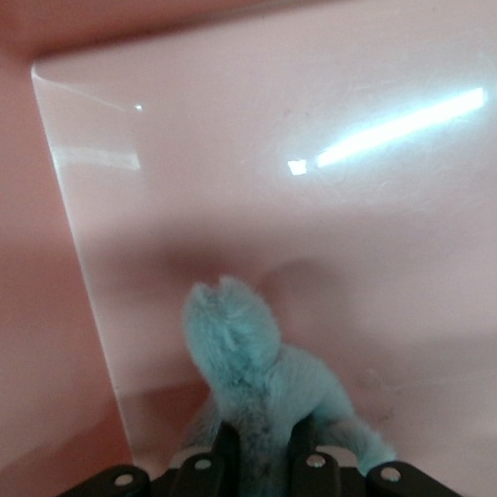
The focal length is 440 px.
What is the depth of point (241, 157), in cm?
16.9
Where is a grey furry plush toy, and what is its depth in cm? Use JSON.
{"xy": [266, 384], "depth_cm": 14.1}
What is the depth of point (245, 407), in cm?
13.6
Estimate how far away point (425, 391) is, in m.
0.184
